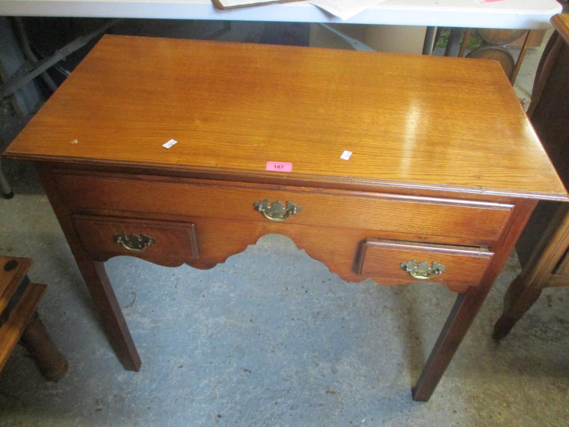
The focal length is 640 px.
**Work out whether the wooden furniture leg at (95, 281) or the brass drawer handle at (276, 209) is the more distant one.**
the wooden furniture leg

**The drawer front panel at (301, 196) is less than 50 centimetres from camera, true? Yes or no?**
no

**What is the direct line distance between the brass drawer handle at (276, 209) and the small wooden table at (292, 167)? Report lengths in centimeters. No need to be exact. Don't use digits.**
eight centimetres

